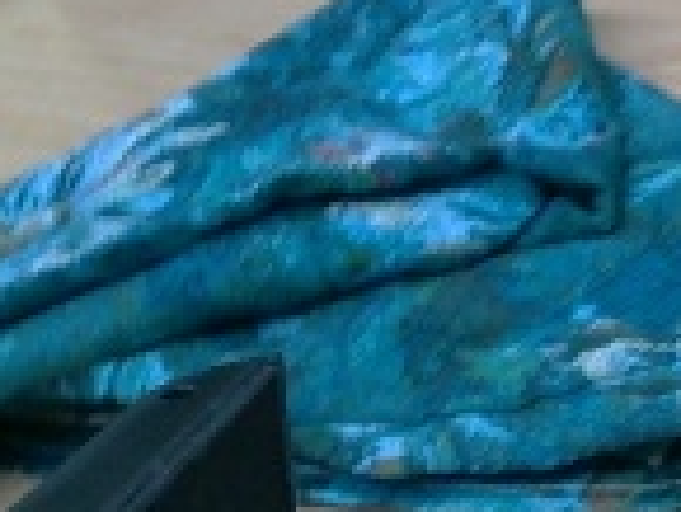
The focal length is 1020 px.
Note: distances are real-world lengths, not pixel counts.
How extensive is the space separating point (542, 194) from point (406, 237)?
2.7 centimetres

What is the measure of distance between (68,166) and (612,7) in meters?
0.160

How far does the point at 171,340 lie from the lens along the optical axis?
20.0cm

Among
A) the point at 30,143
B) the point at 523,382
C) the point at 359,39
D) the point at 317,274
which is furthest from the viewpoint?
the point at 30,143

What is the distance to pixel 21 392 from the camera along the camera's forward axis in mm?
206

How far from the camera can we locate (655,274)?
0.524 ft

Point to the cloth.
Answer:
[537, 279]

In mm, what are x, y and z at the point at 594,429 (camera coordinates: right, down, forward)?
(38, 26, 149)

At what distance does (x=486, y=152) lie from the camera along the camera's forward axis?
8.05 inches

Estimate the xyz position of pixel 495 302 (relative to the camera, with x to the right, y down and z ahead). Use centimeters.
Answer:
(2.7, 0.8, 17.5)

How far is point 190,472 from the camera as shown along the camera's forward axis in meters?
0.082

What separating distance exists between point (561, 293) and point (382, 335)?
0.105ft

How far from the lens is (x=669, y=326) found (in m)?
0.150

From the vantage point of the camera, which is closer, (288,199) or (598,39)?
(288,199)

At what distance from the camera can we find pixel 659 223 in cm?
17.0

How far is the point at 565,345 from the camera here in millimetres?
161

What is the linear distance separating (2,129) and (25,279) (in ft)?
0.580

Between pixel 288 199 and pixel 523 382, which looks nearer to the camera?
pixel 523 382
